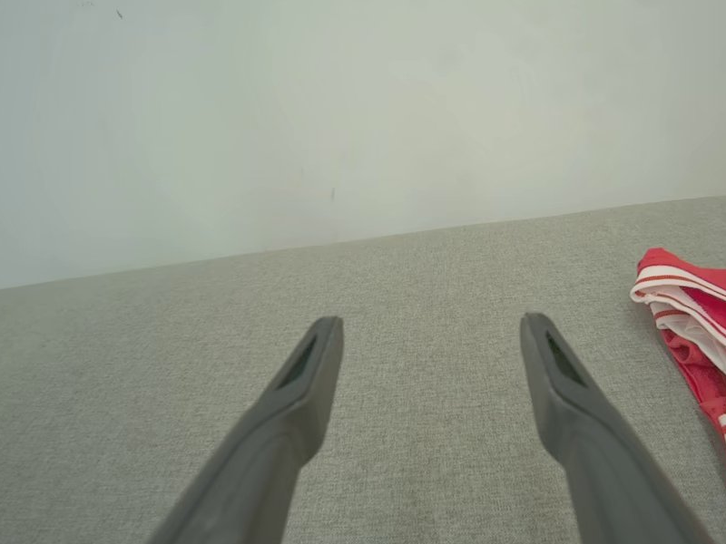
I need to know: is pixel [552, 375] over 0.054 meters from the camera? yes
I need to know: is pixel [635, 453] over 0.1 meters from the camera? no
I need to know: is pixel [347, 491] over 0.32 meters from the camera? no
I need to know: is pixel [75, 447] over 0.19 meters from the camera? yes
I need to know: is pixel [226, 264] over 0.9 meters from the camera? no
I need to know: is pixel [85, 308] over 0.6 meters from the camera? no
